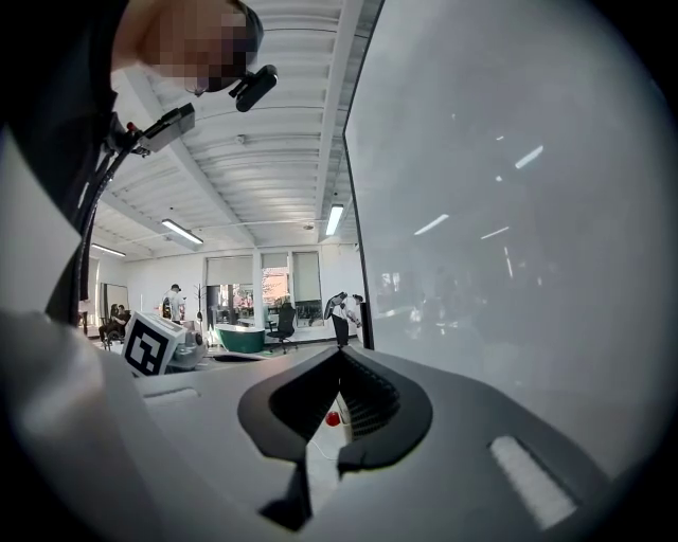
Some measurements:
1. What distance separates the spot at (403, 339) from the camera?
0.25 metres
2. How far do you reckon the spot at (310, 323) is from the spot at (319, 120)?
3.56 metres
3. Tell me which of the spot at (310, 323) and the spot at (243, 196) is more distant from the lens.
the spot at (310, 323)
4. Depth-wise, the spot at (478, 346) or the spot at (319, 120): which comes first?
the spot at (478, 346)
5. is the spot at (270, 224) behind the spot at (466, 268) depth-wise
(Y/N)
Y
